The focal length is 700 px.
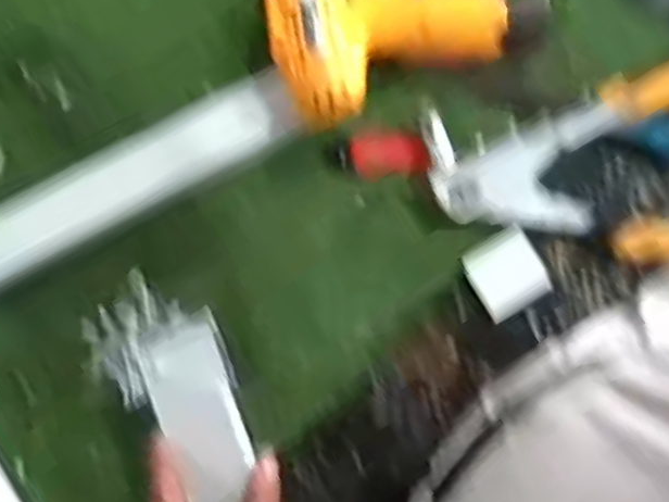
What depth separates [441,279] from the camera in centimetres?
52.5

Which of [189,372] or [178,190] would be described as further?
[178,190]

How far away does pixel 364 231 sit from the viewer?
0.532 meters

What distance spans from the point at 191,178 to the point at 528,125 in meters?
0.254

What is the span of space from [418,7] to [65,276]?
0.325 metres

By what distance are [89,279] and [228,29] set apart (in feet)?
0.713

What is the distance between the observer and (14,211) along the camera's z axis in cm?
54.7

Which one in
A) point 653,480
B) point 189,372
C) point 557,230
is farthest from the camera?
point 557,230

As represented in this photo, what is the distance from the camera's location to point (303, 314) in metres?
0.535

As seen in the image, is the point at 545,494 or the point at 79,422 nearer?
the point at 545,494

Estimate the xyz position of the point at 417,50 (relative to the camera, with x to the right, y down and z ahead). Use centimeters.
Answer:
(6.0, -14.6, 49.5)

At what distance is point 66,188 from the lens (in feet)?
1.802

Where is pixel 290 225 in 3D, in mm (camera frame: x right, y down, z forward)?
(-32, -21, 533)

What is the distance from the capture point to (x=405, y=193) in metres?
0.529

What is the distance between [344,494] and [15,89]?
40.0cm

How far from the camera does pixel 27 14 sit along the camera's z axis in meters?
0.573

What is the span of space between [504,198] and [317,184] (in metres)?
0.140

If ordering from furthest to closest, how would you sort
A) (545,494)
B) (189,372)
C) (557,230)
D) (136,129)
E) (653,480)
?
(136,129), (557,230), (189,372), (545,494), (653,480)

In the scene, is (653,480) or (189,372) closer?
(653,480)

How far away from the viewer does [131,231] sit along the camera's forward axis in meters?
0.537

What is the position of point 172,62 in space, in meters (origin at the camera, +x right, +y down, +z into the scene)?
(-0.128, -0.150, 0.554)

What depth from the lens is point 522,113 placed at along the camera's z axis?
0.503 m
